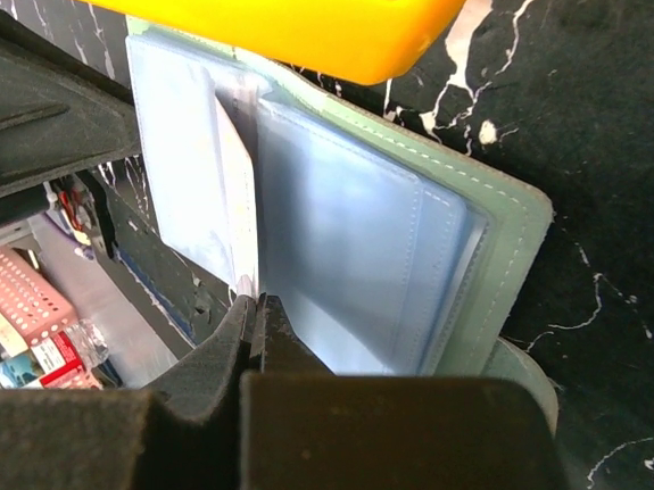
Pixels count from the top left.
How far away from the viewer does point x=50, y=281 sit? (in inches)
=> Around 29.2 inches.
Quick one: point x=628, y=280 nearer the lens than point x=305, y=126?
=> yes
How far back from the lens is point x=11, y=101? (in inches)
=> It's about 6.6 inches away.
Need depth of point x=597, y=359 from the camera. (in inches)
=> The depth is 4.2 inches.
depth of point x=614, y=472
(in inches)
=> Looks like 4.5 inches.
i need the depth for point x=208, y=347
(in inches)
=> 3.8 inches from the camera.
